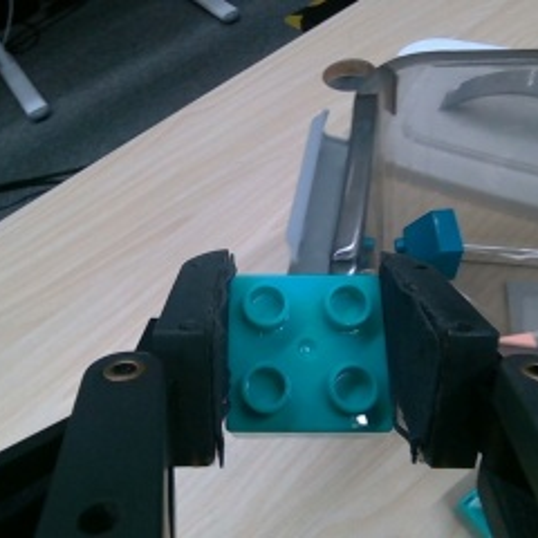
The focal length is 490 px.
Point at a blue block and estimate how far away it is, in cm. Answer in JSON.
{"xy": [308, 386], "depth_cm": 9.4}
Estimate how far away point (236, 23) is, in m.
1.74
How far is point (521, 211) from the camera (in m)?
0.33
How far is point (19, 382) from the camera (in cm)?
31.1
